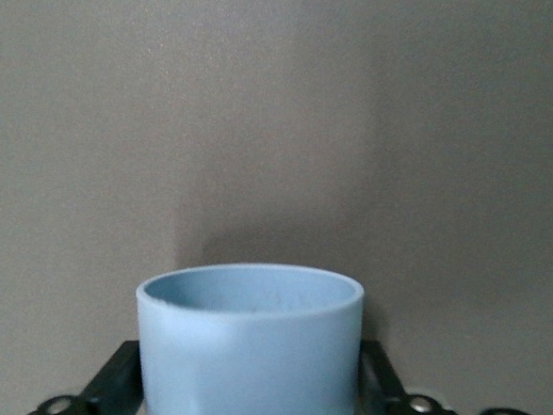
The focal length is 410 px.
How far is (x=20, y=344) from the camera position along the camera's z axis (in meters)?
0.19

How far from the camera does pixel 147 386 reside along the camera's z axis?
131mm

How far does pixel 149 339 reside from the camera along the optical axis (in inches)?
4.99

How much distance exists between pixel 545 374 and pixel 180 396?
0.15 metres

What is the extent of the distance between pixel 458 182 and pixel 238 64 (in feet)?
0.36

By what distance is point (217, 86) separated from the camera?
0.609 feet

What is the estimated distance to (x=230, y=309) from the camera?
0.568 feet

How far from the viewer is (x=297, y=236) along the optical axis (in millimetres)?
182

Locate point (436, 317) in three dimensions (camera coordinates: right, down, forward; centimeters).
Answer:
(6.9, 4.7, 17.8)

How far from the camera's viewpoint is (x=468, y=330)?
17.6cm

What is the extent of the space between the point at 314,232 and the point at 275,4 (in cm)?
10.2

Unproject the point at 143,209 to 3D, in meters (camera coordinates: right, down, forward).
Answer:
(-0.061, 0.001, 0.188)

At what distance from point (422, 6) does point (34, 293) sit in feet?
0.72

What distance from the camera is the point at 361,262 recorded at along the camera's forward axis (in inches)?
7.09

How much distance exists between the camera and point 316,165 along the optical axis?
0.18 m

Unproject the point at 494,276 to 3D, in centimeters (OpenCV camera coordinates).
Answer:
(9.3, 3.0, 17.6)

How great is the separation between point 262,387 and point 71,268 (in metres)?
0.12
